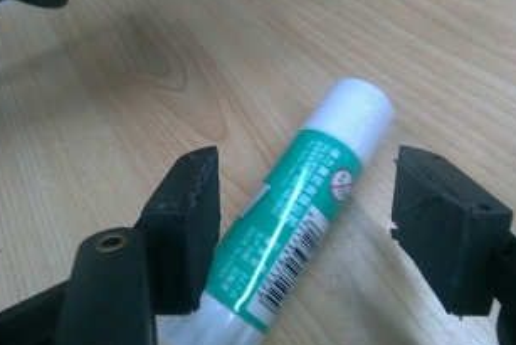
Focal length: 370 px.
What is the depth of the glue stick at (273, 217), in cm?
10.4
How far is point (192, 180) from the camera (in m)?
0.078
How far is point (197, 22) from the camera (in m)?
0.192
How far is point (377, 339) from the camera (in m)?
0.101
